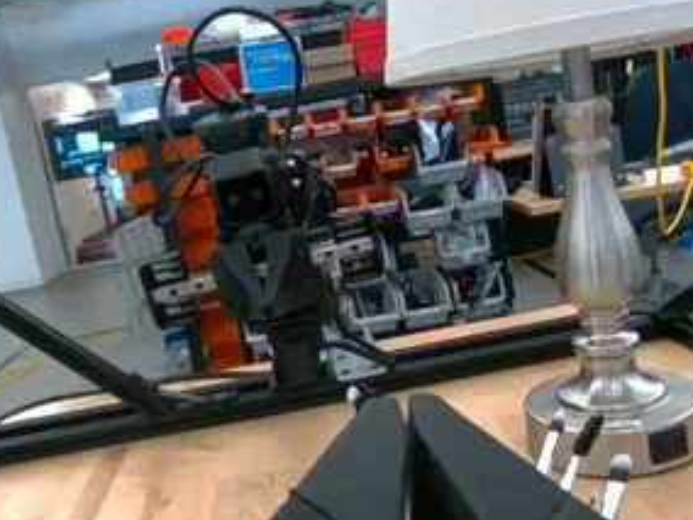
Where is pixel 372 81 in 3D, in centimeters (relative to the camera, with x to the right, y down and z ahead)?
(7.0, -50.9, 228.4)

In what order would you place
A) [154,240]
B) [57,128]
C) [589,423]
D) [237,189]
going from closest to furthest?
[589,423], [237,189], [154,240], [57,128]

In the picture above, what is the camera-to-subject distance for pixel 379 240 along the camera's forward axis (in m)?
2.31

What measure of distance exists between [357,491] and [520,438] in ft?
1.86

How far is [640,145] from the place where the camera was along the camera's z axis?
2.40 metres

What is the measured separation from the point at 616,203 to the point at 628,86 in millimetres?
1982

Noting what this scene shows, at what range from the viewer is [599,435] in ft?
1.75

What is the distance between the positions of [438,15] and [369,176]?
1.83 m

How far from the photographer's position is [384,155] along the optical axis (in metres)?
2.30

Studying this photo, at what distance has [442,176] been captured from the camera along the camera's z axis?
2.25 meters

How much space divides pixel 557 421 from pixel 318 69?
1903mm

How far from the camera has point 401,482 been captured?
0.08 meters

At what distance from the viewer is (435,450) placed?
0.09 metres

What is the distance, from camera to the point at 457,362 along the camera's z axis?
2.520 feet

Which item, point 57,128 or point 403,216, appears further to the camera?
point 57,128

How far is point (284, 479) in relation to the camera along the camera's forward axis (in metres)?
0.61

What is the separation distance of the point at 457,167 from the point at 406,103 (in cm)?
24.4

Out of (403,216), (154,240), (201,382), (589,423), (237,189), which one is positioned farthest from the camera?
(154,240)

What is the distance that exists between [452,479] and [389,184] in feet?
7.37

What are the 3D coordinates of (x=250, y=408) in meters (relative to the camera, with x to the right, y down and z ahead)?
(-0.094, 0.144, 0.752)

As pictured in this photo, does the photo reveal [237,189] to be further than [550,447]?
Yes

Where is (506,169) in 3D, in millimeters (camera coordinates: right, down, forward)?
(522, -295, 2626)

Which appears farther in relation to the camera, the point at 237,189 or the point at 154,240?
the point at 154,240
